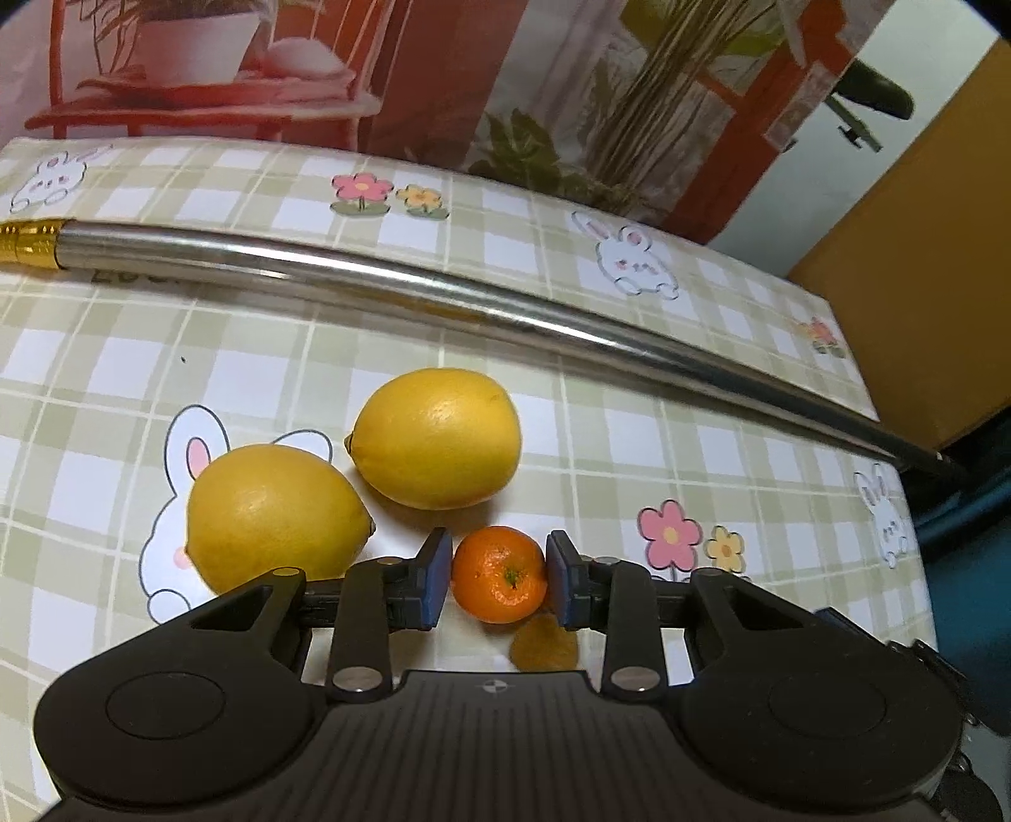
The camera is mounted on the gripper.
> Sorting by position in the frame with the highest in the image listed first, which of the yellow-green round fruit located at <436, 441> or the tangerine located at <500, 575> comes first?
the yellow-green round fruit
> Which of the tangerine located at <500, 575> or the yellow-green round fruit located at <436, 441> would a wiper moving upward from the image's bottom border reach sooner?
the tangerine
